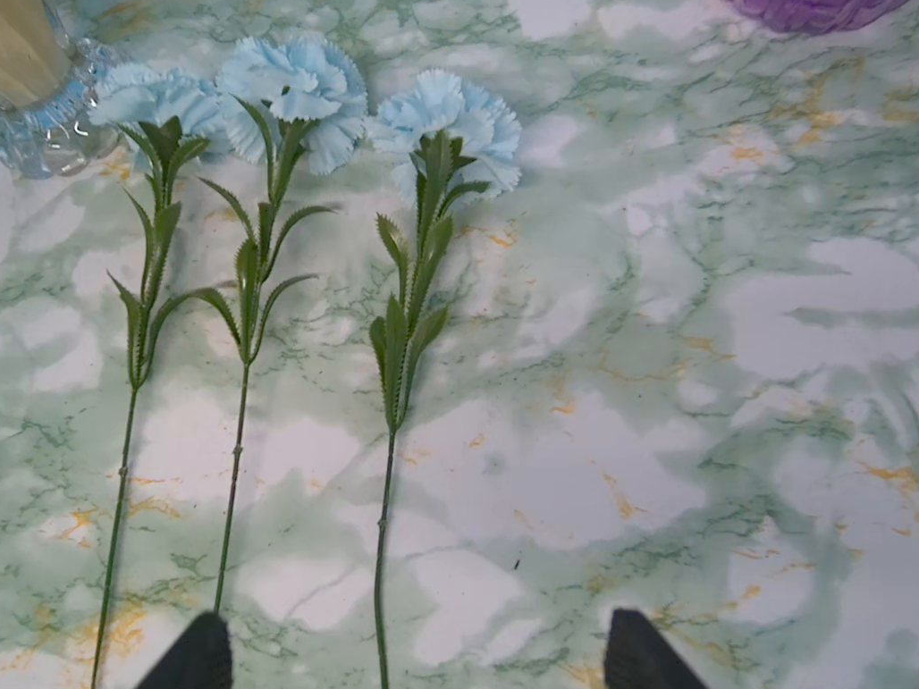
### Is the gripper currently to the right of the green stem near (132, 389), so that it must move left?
Yes

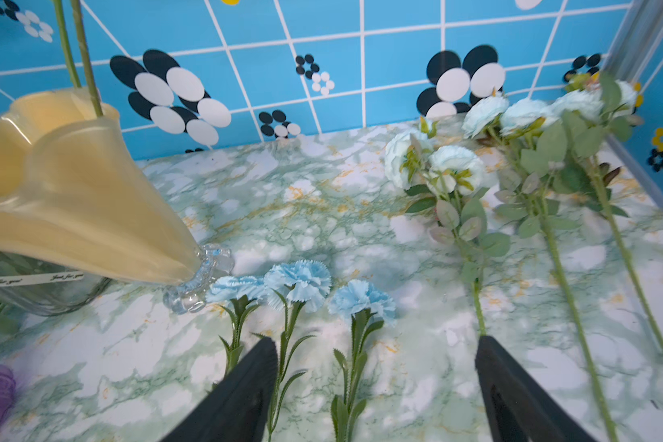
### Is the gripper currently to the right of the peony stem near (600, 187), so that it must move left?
No

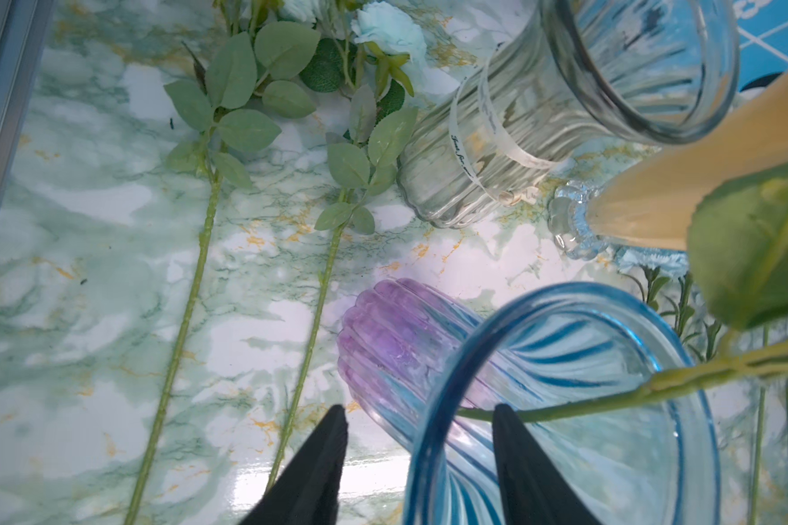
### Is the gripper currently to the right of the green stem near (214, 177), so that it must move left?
Yes

